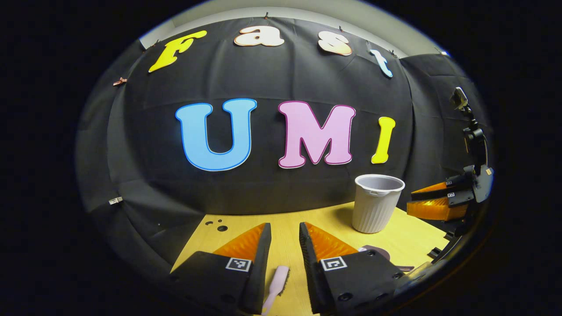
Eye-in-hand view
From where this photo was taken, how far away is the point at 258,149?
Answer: The camera is 398 millimeters from the point at 258,149.
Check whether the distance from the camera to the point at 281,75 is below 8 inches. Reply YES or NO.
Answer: NO
